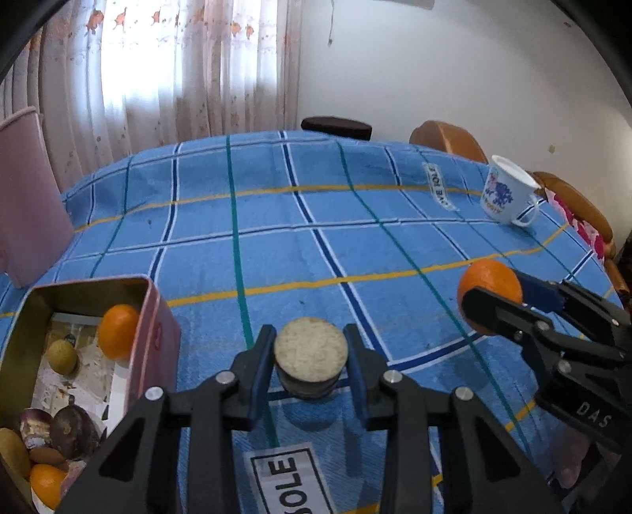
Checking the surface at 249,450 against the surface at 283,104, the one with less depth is the surface at 249,450.
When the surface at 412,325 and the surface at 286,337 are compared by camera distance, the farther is the surface at 412,325.
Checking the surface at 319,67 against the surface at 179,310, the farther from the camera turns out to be the surface at 319,67.
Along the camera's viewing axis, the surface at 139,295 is 12.6 centimetres out.
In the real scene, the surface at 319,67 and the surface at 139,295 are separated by 253.7 centimetres, point to point.
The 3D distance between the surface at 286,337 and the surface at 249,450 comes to 6.8 centimetres.
